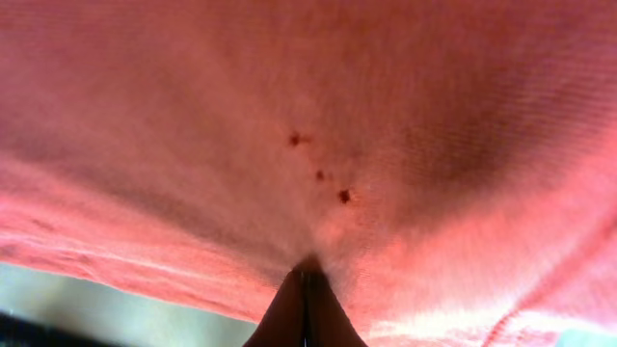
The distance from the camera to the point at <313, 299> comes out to 73 mm.
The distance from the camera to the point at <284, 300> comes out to 72 mm.
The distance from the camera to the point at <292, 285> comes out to 80 mm.
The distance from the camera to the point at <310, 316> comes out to 67 mm.
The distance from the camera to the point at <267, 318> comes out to 64 mm.
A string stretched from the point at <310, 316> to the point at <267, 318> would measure 10 mm.
